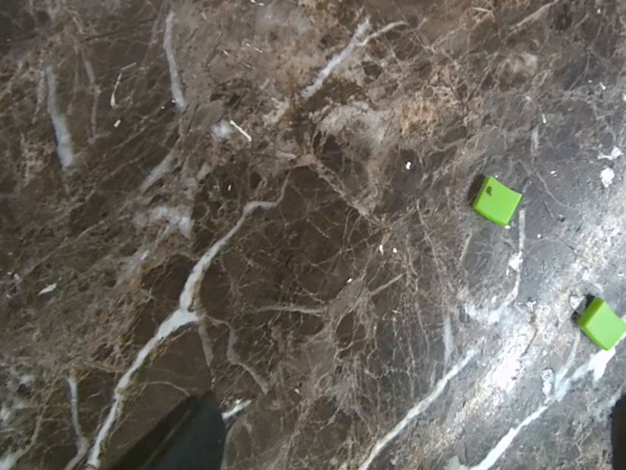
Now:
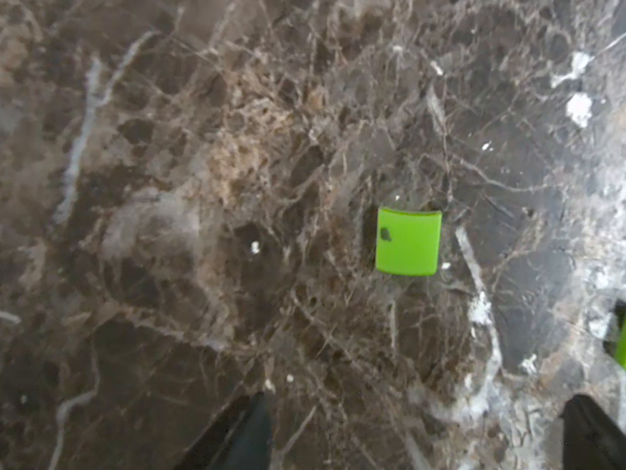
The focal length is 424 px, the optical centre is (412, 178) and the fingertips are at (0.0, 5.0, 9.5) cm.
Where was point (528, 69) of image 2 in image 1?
[589, 143]
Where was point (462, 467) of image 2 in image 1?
[470, 351]
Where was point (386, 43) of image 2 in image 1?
[523, 92]
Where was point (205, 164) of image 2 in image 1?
[401, 106]
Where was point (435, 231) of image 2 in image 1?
[515, 203]
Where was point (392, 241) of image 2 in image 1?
[491, 196]
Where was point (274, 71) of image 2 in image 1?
[459, 76]
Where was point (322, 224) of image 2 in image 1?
[450, 171]
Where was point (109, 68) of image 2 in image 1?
[372, 28]
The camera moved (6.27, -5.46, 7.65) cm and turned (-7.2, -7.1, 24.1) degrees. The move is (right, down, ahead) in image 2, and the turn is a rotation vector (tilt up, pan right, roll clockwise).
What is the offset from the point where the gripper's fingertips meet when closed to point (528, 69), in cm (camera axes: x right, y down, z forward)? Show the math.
Same point in image 1: (589, 143)
Lens distortion: small
Corrected for the turn = (589, 143) rotated by (7.2, 7.1, -24.1) degrees = (615, -2)
Disparity in x = 615 - 528 = 87 px
Pixels from centre = 615 - 412 = 203 px
Depth = (focal length * move right - pixels from centre * move ahead) / disparity = (424 * 6.27 - 203 * 7.65) / 87 = (2658.48 - 1552.95) / 87 = 1105.53 / 87 = 12.7 cm
Right of the camera: about 3.5 cm
Down from the camera: about -3.1 cm
From the fingertips = (right, down, depth) - fingertips = (3.5, -3.1, 12.7) - (0.0, 5.0, 9.5) = (3.5, -8.1, 3.2) cm
If I closed now, would that point be between the fingertips? no
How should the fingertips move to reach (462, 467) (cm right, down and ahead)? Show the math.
Same point in image 1: (470, 351)
Lens distortion: small
Corrected for the turn = (470, 351) rotated by (7.2, 7.1, -24.1) degrees = (575, 249)
Disparity in y = 249 - 467 = -218 px
Pixels from centre = 249 - 178 = 71 px
Depth = (focal length * move down - pixels from centre * move ahead) / disparity = (424 * (-5.46) - 71 * 7.65) / (-218) = (-2315.04 - 543.15) / (-218) = -2858.19 / (-218) = 13.1 cm
Right of the camera: about 1.5 cm
Down from the camera: about 8.4 cm
From the fingertips = (right, down, depth) - fingertips = (1.5, 8.4, 13.1) - (0.0, 5.0, 9.5) = (1.5, 3.4, 3.6) cm
If I closed now, would that point be between the fingertips? no
